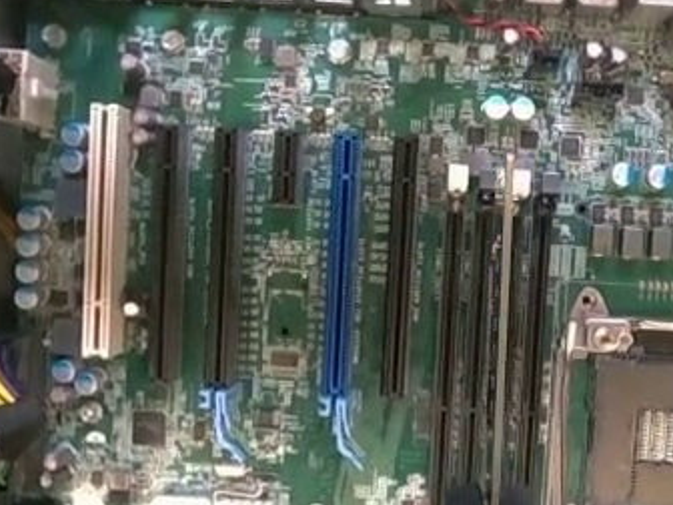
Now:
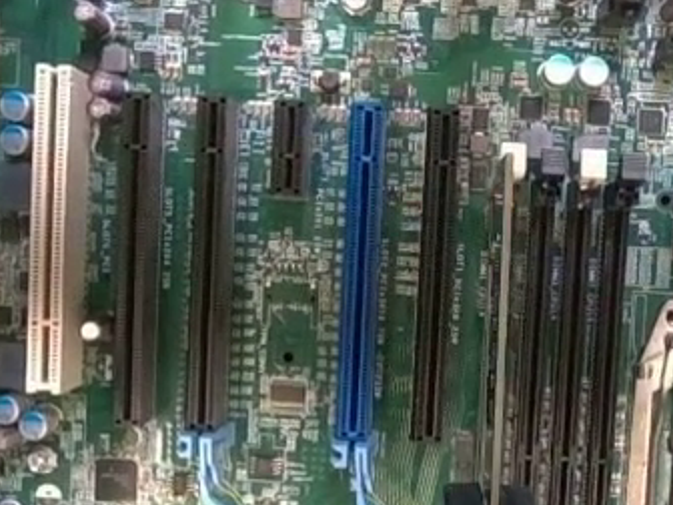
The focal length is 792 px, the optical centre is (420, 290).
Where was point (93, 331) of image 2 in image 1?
[133, 310]
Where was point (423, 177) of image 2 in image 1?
[391, 190]
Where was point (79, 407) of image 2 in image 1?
[120, 370]
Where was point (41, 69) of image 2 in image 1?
[94, 107]
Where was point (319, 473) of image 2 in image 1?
[309, 424]
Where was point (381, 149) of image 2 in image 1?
[358, 168]
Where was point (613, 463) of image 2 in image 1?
[541, 416]
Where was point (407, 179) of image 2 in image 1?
[379, 191]
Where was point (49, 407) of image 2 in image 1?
[97, 370]
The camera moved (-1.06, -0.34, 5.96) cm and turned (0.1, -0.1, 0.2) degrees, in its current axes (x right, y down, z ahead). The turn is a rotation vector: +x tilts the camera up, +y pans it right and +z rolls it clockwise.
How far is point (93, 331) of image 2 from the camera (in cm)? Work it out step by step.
Same point in image 1: (133, 310)
Lens distortion: small
With the camera's turn undone = (133, 310) rotated by (-0.1, 0.1, -0.2) degrees = (135, 312)
Parallax in x = 135 - 93 = 42 px
Pixels from centre = 135 - 420 = -285 px
Depth = (focal length * move right - pixels from centre * move ahead) / parallax = (792 * (-1.06) - (-285) * 5.96) / 42 = (-839.52 - (-1698.6)) / 42 = 859.08 / 42 = 20.5 cm
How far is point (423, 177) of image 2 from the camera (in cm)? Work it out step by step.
Same point in image 1: (391, 190)
Lens distortion: small
With the camera's turn undone = (391, 190) rotated by (-0.1, 0.1, -0.2) degrees = (392, 192)
Parallax in x = 392 - 423 = -31 px
Pixels from centre = 392 - 420 = -28 px
Depth = (focal length * move right - pixels from centre * move ahead) / parallax = (792 * (-1.06) - (-28) * 5.96) / (-31) = (-839.52 - (-166.88)) / (-31) = -672.64 / (-31) = 21.7 cm
